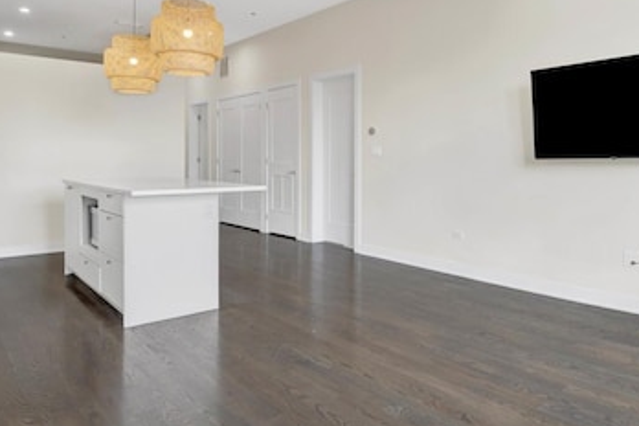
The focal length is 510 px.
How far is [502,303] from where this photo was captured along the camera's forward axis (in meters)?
3.94

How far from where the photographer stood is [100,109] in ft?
22.4

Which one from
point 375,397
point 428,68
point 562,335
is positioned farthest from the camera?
point 428,68

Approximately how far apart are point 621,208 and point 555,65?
1.26 meters

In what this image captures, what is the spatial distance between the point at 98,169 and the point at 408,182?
4.04 metres

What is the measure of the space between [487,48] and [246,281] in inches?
122

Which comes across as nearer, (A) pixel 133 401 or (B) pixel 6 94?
(A) pixel 133 401

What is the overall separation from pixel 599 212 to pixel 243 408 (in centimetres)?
287

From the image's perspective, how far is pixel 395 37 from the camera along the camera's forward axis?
535 centimetres

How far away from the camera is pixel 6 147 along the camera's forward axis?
6.43 meters

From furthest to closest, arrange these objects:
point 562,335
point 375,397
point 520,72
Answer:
point 520,72 > point 562,335 > point 375,397

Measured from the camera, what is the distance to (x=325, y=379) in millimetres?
2773

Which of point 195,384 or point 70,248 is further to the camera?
point 70,248

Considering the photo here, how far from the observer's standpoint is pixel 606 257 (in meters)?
3.64

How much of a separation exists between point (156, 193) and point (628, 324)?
3.33 metres

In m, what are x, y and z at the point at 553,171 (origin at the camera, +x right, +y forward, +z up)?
(1.95, 3.95, 0.34)

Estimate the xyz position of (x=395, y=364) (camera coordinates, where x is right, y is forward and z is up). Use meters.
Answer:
(0.45, 2.91, -0.83)

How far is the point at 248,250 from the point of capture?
6544 millimetres

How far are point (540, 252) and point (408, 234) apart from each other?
1599 millimetres

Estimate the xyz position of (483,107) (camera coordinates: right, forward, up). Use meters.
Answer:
(1.54, 4.46, 0.98)

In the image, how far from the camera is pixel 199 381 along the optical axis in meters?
2.85

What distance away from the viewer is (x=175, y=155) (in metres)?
7.27

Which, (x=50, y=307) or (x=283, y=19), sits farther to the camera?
(x=283, y=19)
